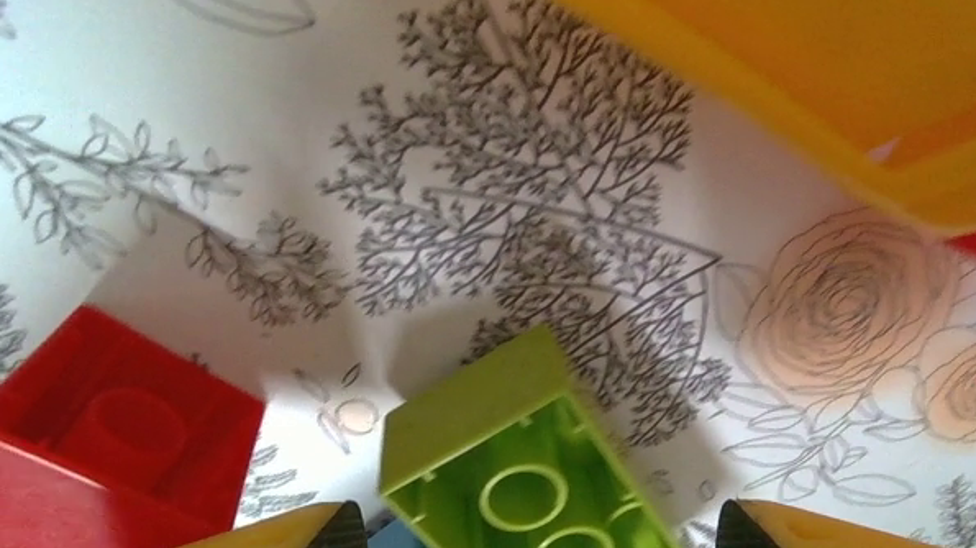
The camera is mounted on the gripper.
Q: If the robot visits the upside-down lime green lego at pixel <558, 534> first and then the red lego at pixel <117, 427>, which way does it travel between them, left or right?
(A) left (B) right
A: A
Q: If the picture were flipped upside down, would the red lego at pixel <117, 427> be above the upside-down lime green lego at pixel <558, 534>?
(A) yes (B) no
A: B
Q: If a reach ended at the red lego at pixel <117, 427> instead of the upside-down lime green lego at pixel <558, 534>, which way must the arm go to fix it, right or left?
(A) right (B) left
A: A
